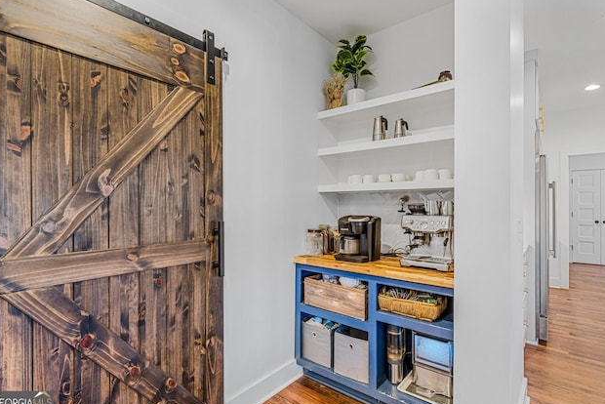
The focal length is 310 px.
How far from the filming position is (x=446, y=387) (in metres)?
1.75

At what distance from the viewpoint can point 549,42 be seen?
110 inches

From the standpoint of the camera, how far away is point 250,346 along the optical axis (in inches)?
78.5

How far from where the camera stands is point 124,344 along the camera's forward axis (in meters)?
1.37

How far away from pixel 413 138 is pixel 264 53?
1.13 m

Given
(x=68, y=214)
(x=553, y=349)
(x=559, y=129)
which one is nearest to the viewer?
(x=68, y=214)

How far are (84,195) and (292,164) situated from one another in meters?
1.34

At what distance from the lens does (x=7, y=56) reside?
109 cm

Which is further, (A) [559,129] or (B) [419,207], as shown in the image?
(A) [559,129]

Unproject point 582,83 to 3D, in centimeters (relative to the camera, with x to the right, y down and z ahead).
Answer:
(346, -147, 387)

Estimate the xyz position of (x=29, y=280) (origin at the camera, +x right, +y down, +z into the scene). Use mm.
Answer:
(-979, 282, 1127)

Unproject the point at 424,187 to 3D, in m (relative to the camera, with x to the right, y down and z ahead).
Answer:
(0.79, -0.09, 2.02)

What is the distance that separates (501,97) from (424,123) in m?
0.86

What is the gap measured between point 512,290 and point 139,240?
1.80 meters

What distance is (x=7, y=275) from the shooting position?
1082 mm

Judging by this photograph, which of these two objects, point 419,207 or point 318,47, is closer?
point 419,207

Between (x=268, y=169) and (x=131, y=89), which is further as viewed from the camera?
(x=268, y=169)

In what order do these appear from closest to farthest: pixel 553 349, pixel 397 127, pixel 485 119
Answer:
pixel 485 119
pixel 397 127
pixel 553 349

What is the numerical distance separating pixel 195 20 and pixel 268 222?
125cm

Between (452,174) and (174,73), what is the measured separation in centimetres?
177

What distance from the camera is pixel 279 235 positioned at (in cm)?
222

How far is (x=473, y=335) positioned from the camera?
1564mm

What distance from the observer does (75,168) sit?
125 centimetres
